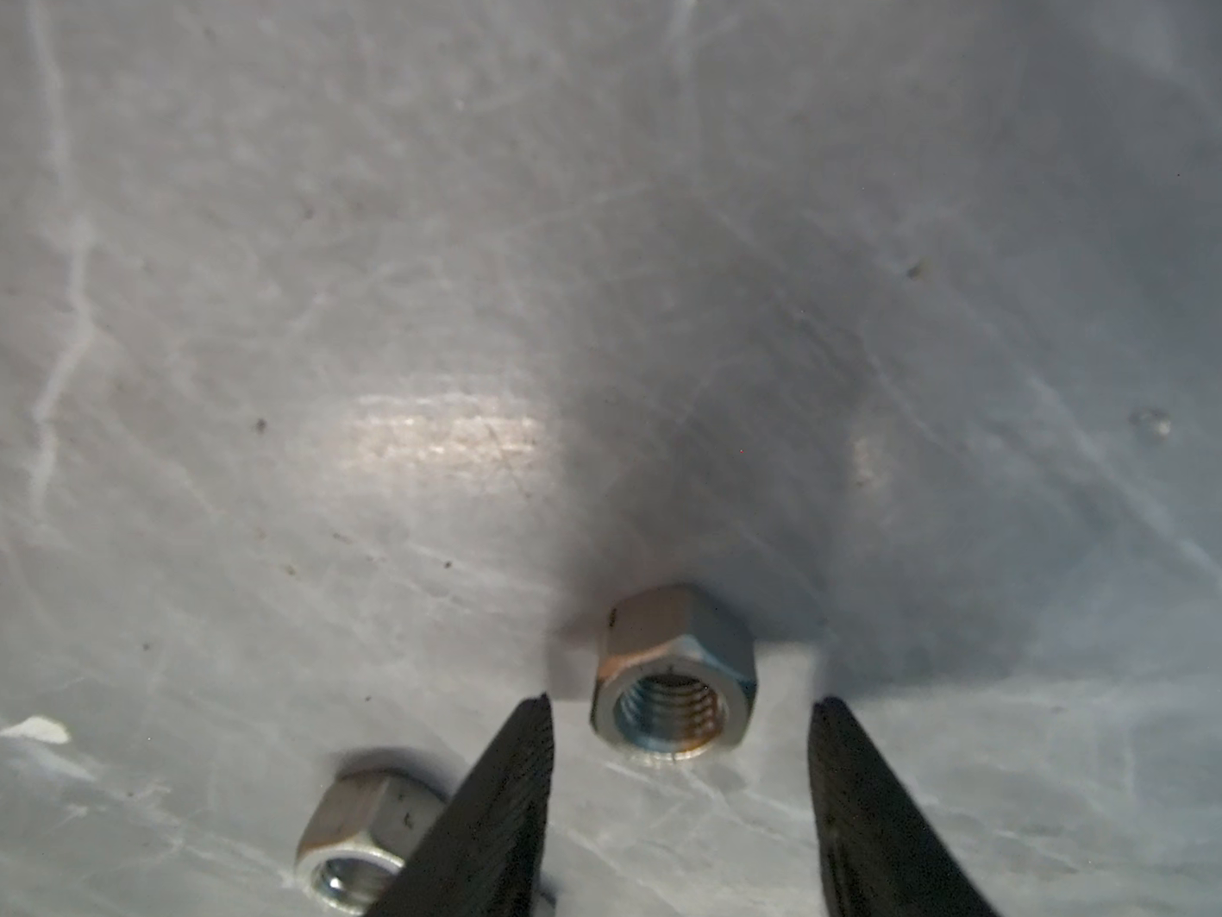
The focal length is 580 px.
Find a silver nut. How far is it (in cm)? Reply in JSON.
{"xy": [678, 652], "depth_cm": 8.2}
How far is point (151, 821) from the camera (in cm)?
12.2
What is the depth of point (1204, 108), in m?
0.063
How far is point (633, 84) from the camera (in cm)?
6.4
